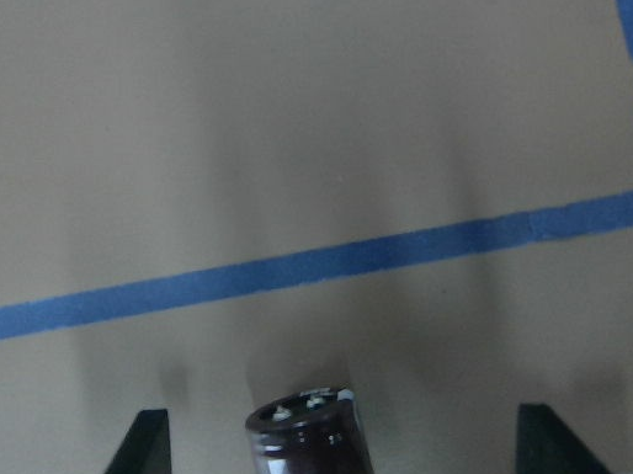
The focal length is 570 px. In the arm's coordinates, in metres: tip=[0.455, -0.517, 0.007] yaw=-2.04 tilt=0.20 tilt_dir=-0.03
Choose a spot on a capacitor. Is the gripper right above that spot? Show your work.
Capacitor: pixel (310, 451)
Going straight down, the gripper lands at: (338, 420)
Offset right in the picture ≈ -0.007 m
Offset up in the picture ≈ -0.001 m
Picture right, in the arm's axes = (cos(yaw), sin(yaw)) = (cos(-2.04), sin(-2.04)) = (-0.452, -0.892)
Picture up, in the arm's axes = (-sin(yaw), cos(yaw)) = (0.892, -0.452)
Move = offset right * picture right + offset up * picture up = -0.007 * (-0.452, -0.892) + (-0.001) * (0.892, -0.452) = (0.002, 0.007) m
Target = tip + move = (0.455, -0.517) + (0.002, 0.007) = (0.457, -0.510) m
Distance to move = sqrt(0.002^2 + 0.007^2) = 0.007 m
Lined up (within 0.02 m)? 0.007 < 0.02, so yes
